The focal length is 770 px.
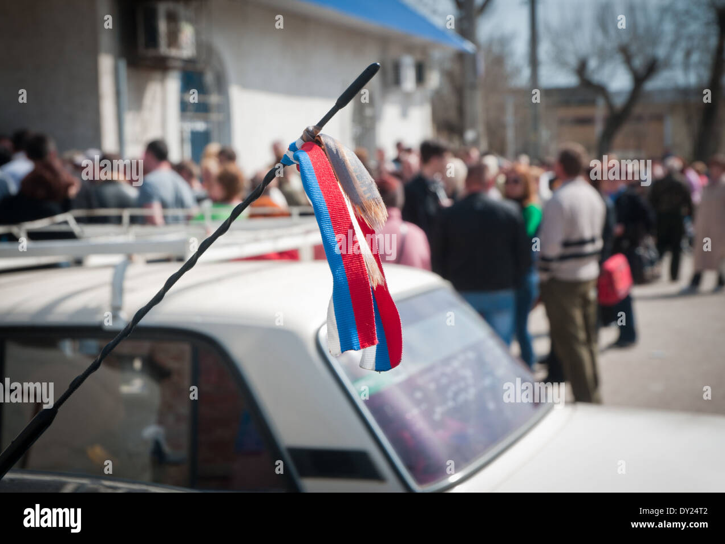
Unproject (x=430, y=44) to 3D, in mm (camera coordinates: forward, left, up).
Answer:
(20352, -1821, 6039)

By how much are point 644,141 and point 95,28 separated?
49.8 meters

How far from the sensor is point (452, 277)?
18.8ft

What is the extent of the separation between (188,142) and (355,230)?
469 inches

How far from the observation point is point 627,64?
3564cm

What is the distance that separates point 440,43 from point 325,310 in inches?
712

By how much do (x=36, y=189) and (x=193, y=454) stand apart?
3894mm

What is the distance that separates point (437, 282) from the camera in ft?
9.32

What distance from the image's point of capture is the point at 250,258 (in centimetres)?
393

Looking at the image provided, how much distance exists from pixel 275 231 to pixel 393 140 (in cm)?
1695

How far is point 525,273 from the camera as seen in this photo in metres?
5.85

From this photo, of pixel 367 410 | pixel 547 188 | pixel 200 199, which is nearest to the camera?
pixel 367 410

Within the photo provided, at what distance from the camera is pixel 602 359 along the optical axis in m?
7.60

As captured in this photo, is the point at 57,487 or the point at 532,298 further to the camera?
the point at 532,298

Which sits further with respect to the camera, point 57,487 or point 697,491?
point 697,491

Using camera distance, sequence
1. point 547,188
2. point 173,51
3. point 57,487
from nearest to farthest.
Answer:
1. point 57,487
2. point 173,51
3. point 547,188

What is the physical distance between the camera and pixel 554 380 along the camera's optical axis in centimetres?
649

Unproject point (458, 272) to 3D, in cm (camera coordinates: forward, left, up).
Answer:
(567, -71, 0)

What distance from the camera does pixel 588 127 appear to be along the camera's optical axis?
61.6 m

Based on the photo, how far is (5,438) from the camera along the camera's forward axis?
261 cm

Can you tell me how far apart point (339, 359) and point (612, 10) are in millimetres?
37406

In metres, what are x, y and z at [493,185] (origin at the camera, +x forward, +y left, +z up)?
(6.26, -1.07, 0.71)

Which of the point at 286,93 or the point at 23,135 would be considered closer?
the point at 23,135
